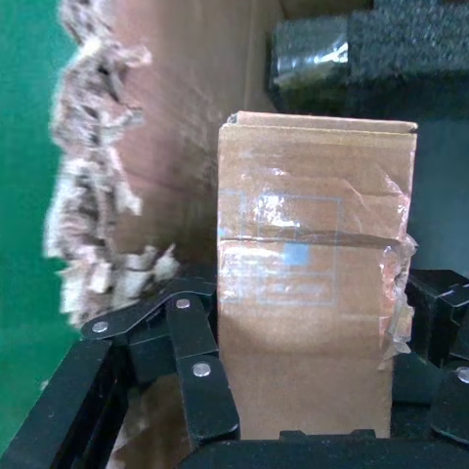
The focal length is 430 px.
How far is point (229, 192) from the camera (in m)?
0.125
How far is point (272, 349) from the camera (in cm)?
13.2
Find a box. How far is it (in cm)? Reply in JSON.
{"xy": [316, 171], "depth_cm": 12.3}
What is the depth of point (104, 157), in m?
0.130
